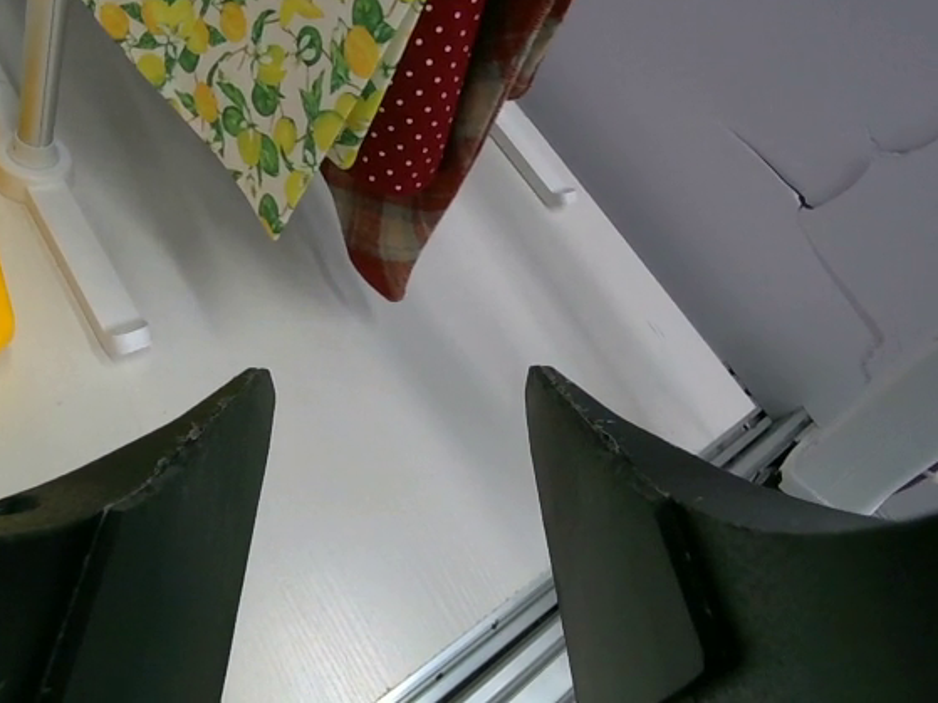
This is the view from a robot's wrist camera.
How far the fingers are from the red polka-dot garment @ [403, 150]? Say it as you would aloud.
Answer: Twenty-nine centimetres.
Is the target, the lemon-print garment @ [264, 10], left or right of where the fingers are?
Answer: Left.
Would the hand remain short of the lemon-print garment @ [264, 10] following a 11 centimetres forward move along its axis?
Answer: Yes.
